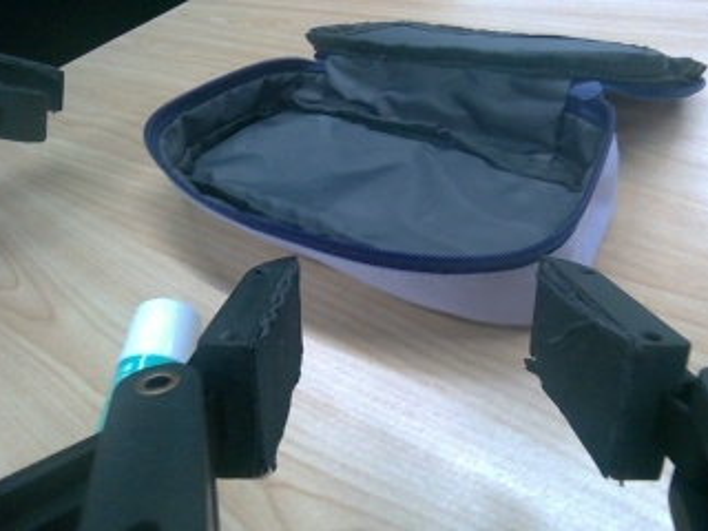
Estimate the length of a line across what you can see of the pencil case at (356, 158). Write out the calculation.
True size ~ 21.5 cm
Edge pixels: (144, 133), (614, 190)
Size in the image = sqrt((614 - 144)**2 + (190 - 133)**2) = 473 px
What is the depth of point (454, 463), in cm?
14.9
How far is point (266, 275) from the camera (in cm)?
9.3
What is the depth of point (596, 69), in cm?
20.5
